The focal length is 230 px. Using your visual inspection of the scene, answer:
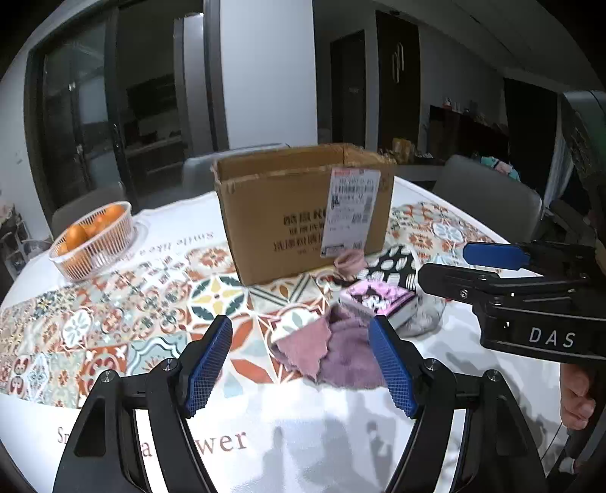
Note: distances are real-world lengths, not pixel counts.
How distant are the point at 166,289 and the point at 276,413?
25.0cm

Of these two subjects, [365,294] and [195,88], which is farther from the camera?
[195,88]

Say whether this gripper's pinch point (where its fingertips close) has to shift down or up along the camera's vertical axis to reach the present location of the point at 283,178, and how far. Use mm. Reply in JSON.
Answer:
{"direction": "up", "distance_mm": 121}

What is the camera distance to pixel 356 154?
35.8cm

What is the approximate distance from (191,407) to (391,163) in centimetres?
32.1

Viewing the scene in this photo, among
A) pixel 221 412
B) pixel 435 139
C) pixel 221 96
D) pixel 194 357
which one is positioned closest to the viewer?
pixel 194 357

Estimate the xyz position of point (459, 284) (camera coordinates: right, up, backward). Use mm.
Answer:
(82, -14, -99)

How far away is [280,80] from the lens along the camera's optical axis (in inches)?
44.38

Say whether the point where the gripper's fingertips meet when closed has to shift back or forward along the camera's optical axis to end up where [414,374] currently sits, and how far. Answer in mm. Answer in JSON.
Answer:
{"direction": "back", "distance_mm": 62}

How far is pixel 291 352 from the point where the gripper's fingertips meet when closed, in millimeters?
97

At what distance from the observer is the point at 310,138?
4.658 ft

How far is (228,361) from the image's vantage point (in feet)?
0.74

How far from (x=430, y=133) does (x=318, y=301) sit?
9.933 feet

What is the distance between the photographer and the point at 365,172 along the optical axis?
0.889ft

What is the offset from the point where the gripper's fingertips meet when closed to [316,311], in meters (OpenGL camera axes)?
(0.019, -0.031, -0.149)

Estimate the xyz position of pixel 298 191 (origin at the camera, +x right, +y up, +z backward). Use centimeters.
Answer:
(-0.2, 7.5, -25.7)

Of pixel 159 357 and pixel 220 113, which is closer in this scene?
pixel 159 357

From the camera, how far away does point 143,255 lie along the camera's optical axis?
15.65 inches

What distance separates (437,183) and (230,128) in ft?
3.87

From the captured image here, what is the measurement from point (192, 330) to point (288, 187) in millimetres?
206

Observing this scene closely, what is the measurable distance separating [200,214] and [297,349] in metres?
0.43

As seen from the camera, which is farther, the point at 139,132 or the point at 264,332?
the point at 139,132

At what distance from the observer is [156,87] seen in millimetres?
2159

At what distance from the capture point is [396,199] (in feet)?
1.80

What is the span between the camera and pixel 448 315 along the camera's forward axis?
25.5 centimetres

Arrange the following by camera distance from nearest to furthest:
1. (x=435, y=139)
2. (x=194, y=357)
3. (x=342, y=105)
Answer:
(x=194, y=357) → (x=435, y=139) → (x=342, y=105)

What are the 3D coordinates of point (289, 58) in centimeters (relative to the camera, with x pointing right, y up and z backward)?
(-6.5, 122.9, -105.1)
